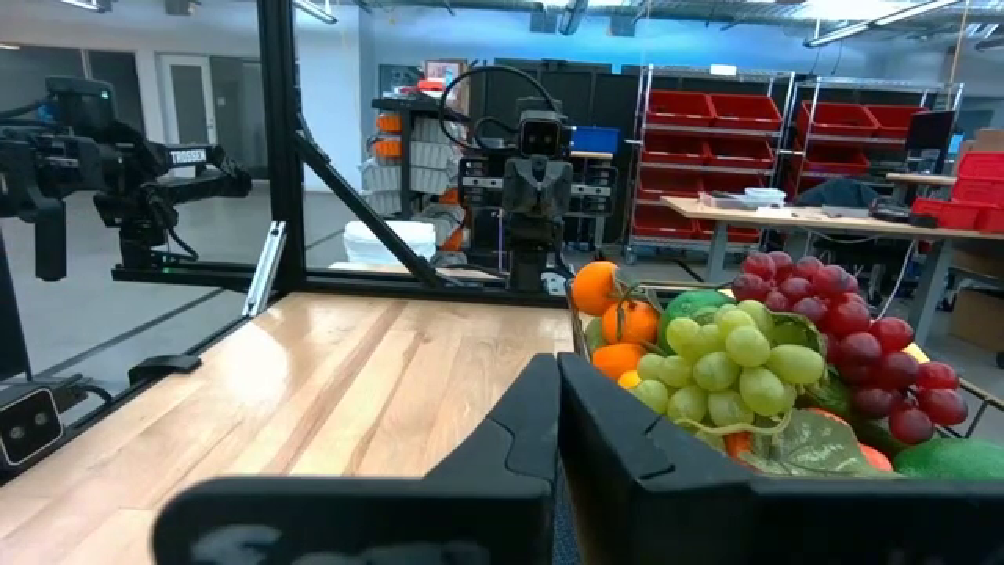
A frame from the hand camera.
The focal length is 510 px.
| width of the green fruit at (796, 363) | 2.3 centimetres |
